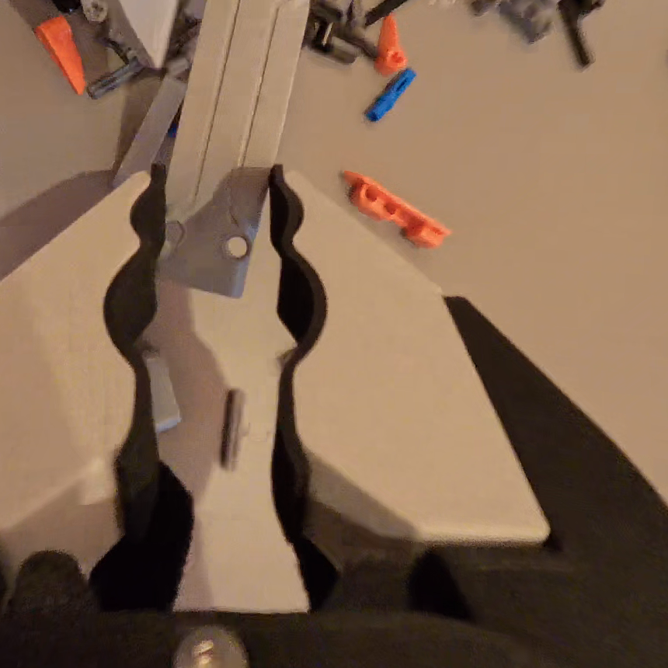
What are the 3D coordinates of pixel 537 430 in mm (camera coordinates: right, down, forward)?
(23, 10, 82)

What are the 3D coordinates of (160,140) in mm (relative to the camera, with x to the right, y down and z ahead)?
(-52, -58, 174)

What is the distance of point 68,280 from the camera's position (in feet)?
0.30

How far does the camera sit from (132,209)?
0.11 metres

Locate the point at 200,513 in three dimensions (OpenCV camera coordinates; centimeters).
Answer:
(-4.1, 5.2, 19.3)

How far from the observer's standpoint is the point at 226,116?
138 mm

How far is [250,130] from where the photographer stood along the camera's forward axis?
14.0 centimetres

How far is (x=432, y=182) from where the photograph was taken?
8.94 inches

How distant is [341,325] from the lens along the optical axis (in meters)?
0.09

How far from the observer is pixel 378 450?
76mm

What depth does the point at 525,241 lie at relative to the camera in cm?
24.6

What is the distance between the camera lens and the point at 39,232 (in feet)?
0.55
